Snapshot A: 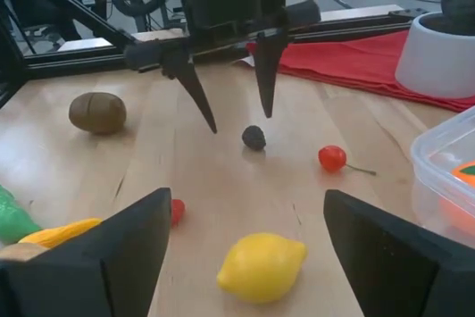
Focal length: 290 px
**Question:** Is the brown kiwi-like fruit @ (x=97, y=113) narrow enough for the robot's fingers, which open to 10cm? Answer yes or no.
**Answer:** Yes.

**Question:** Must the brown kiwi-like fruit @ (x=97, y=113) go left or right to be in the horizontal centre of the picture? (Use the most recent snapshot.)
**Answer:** Right.

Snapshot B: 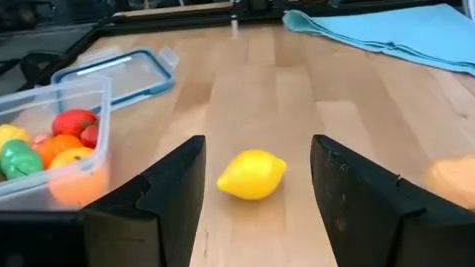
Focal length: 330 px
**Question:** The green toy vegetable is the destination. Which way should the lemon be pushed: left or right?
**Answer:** Left.

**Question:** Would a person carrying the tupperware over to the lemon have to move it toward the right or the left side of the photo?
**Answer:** Right.

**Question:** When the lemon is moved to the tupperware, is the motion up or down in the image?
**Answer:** Up.

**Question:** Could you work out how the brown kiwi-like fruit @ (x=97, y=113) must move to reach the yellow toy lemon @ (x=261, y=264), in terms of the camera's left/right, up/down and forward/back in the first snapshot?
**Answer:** Right 17.0cm / down 11.8cm / back 16.1cm.

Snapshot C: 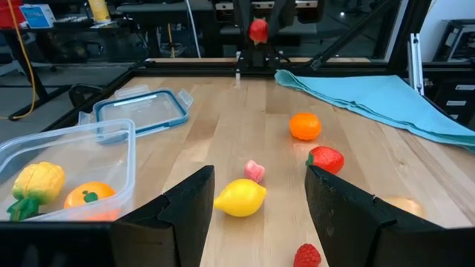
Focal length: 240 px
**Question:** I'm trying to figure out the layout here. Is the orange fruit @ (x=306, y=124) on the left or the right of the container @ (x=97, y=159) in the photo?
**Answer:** Right.

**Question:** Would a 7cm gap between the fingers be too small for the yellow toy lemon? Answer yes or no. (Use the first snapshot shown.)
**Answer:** No.

